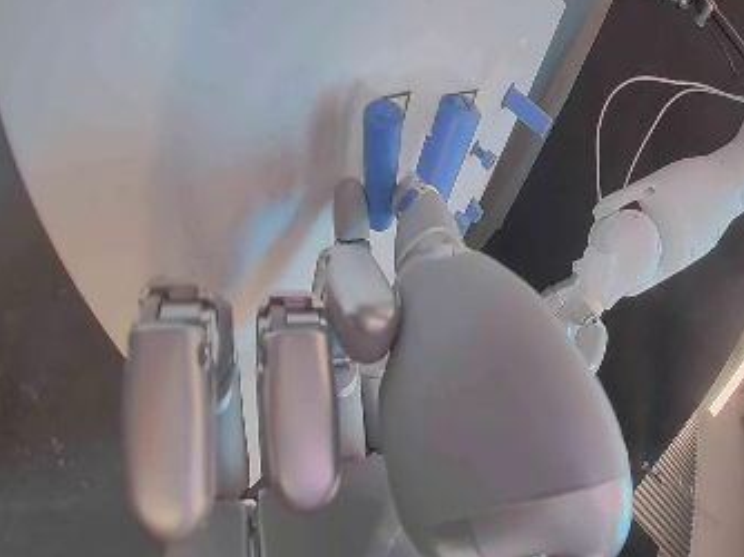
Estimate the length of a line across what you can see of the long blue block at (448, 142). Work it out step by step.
Actual size ≈ 2.2 cm
Edges: (429, 135), (469, 150)
Size in pixels = sqrt((469 - 429)^2 + (150 - 135)^2) = 43 px
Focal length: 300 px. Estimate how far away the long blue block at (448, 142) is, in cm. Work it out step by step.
Distance from the camera = focal length * actual size / size in pixels = 300 * 2.2 / 43 = 15.3 cm
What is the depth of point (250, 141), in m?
0.085
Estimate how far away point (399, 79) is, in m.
0.127
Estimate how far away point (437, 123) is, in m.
0.142
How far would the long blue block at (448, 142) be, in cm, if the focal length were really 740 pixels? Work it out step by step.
Distance from the camera = focal length * actual size / size in pixels = 740 * 2.2 / 43 = 37.9 cm
